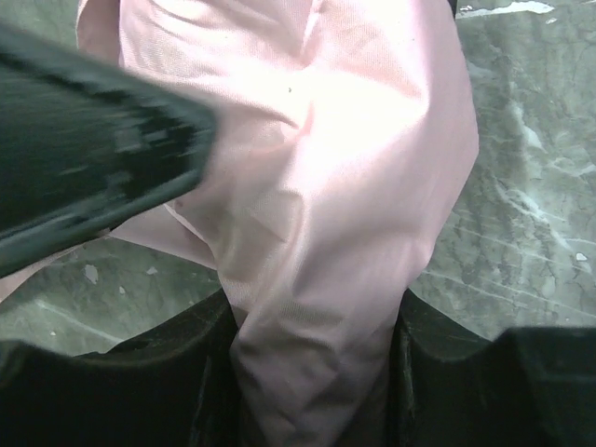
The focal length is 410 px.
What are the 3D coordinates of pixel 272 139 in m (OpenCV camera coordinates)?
(-0.004, -0.015, 0.074)

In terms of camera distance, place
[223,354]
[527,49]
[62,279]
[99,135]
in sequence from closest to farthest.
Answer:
[99,135] < [223,354] < [527,49] < [62,279]

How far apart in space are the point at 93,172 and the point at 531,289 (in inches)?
5.56

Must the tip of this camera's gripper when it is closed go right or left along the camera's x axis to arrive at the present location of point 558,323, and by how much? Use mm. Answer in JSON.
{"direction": "right", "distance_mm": 85}

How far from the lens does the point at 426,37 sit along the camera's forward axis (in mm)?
68

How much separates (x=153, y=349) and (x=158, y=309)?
0.368 feet

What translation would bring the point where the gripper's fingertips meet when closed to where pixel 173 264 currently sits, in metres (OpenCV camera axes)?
(-0.061, -0.001, 0.023)

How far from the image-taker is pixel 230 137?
3.03 inches

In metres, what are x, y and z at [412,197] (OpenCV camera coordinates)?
(0.022, -0.005, 0.077)

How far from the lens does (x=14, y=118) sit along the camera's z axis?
0.05 meters

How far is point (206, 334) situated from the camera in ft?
0.27

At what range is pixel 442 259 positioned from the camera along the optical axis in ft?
0.47

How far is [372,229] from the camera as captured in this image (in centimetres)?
7.6

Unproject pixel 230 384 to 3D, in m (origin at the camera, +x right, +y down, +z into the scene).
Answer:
(-0.014, 0.033, 0.086)

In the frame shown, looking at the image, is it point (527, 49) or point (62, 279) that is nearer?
point (527, 49)

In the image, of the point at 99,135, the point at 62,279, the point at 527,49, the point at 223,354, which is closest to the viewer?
the point at 99,135

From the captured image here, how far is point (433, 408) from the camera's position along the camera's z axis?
5.3cm

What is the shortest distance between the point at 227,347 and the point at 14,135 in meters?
0.05

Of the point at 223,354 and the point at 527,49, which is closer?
the point at 223,354

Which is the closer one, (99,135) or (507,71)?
(99,135)

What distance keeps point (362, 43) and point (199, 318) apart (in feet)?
0.22

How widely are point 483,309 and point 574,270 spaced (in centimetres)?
3.4

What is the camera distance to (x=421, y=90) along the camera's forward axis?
0.07 meters

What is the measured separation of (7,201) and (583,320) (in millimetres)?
166

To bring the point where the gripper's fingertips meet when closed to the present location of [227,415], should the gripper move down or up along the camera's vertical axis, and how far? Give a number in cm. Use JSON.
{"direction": "down", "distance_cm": 2.1}

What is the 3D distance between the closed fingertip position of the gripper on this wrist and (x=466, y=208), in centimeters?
5.6

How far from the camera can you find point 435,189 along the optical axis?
0.08m
